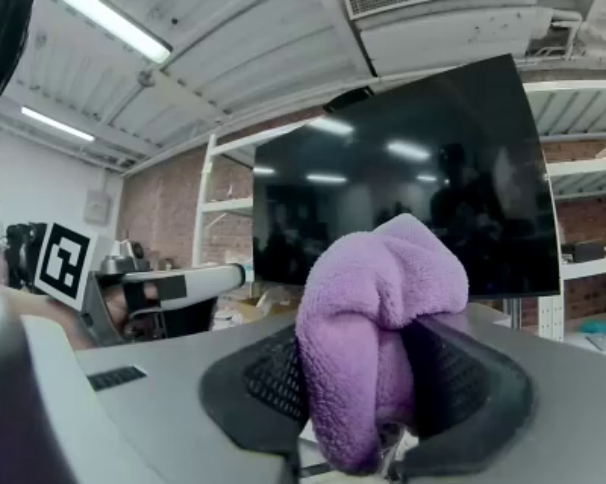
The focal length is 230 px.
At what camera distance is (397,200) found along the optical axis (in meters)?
0.72

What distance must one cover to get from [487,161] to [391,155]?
32.9 centimetres

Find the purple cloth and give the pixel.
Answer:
(373, 333)

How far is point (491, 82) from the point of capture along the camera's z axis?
1.441ft

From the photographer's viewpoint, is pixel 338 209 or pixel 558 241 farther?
pixel 338 209

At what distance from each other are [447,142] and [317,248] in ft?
2.17

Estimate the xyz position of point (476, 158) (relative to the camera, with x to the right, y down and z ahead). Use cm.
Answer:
(51.4, -24.1, 52.3)

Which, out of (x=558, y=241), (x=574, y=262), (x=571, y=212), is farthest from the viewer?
(x=571, y=212)

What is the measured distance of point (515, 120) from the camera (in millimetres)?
414

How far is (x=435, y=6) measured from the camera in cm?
83.7

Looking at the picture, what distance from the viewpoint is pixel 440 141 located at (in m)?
0.59

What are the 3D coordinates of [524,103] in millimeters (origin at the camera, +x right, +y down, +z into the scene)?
(638, -394, 383)

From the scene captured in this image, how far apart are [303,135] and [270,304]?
94.1 centimetres

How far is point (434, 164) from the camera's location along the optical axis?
2.033ft

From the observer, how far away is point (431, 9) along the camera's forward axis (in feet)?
2.86

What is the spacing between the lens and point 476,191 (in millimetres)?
538

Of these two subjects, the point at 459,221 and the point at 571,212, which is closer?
the point at 459,221

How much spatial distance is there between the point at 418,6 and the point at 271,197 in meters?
1.60
